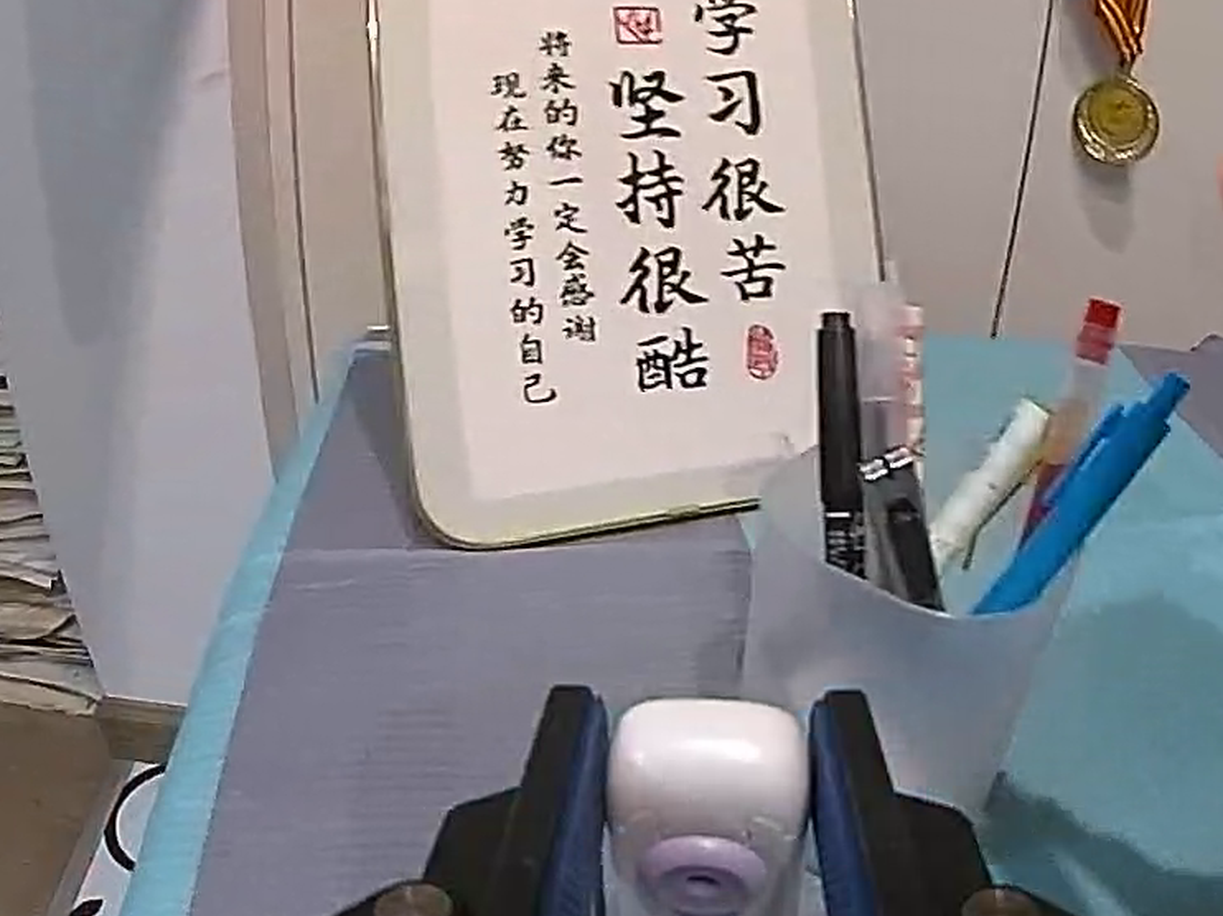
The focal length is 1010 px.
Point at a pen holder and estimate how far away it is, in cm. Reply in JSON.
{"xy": [940, 679], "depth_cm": 19.9}
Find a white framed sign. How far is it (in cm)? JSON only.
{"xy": [618, 91], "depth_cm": 34.7}
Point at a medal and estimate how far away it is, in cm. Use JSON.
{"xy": [1113, 114], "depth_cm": 64.2}
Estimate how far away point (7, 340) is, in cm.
62.0
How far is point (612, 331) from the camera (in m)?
0.354
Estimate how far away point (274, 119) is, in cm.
61.4
